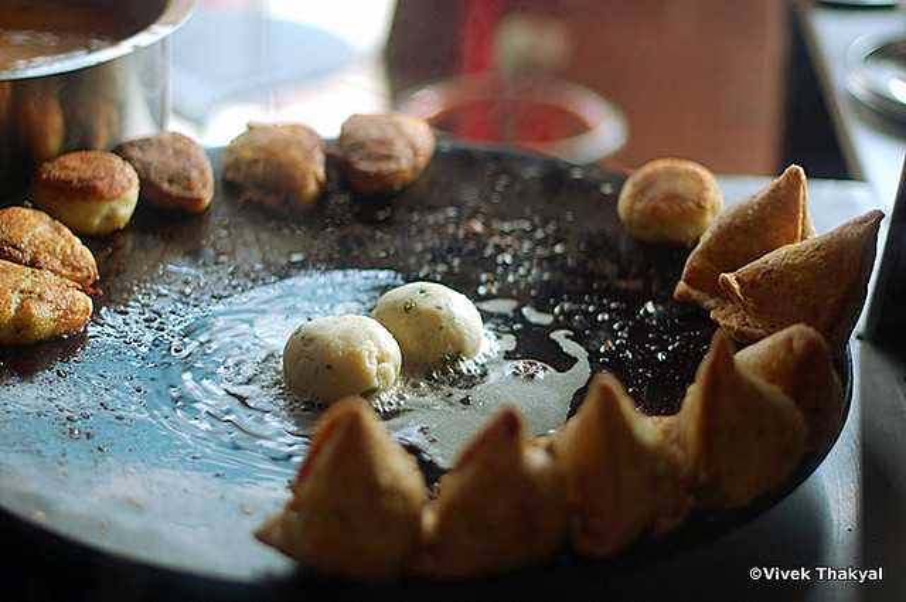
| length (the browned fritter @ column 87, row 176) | 2.4 inches. |
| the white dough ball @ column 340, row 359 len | 2.4 inches. |
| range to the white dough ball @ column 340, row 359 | 38.5 inches. |
